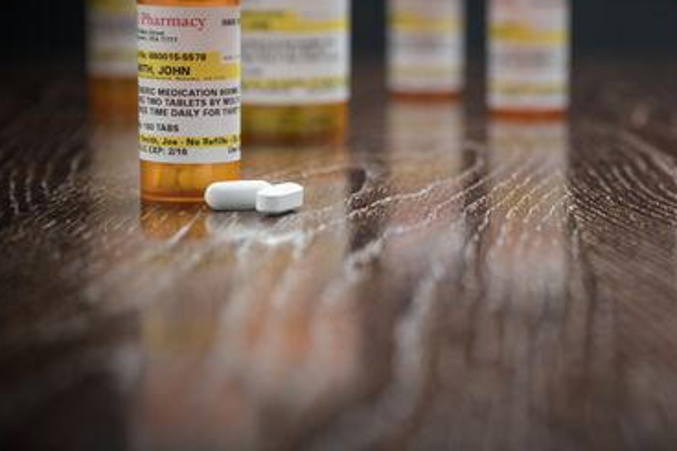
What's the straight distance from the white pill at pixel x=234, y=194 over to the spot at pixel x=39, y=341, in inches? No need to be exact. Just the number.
6
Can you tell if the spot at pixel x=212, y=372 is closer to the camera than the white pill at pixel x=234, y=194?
yes
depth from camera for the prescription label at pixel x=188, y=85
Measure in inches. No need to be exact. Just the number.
26
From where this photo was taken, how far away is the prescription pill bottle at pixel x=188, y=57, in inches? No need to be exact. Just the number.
26
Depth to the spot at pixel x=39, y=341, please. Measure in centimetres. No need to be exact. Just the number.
52
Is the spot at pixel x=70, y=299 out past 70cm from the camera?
no
